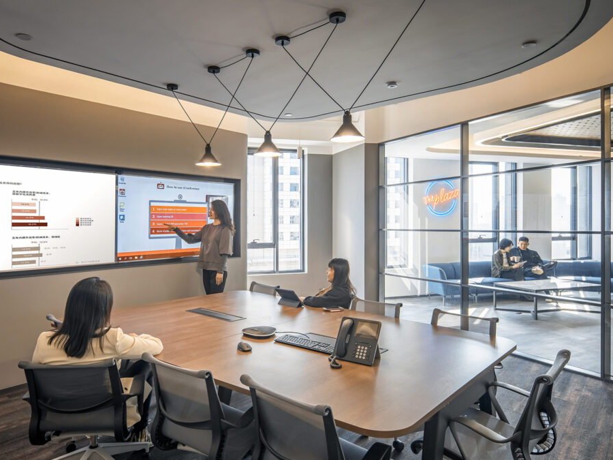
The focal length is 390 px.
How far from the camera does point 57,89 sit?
12.2 feet

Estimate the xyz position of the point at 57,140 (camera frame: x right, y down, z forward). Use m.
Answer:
(-2.48, -0.89, 3.71)

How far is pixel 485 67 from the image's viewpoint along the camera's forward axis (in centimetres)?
348

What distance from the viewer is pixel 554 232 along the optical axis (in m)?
4.42

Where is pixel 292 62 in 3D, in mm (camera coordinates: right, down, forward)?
(-123, -1380, 3214)

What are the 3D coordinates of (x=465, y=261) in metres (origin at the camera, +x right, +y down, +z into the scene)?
(2.09, 0.42, 5.34)

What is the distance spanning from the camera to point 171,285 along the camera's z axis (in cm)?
482

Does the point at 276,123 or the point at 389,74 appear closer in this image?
the point at 389,74

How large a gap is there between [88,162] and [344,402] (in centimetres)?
367

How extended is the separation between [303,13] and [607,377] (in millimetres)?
4326

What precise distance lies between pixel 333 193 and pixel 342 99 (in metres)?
3.58

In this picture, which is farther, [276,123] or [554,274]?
[276,123]

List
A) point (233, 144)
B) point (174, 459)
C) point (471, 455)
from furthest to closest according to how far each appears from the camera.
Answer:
point (233, 144) → point (174, 459) → point (471, 455)

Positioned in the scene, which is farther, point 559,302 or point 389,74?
point 559,302

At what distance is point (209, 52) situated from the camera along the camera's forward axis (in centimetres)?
298

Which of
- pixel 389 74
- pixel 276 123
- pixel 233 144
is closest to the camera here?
pixel 389 74

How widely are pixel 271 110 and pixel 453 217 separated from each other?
294cm

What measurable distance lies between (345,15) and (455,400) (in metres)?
2.31

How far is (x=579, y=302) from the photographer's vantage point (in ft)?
13.9

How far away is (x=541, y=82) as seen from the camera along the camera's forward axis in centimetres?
443

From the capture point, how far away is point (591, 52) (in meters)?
4.00

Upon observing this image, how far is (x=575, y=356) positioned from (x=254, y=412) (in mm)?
4107

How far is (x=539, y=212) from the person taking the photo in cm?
459
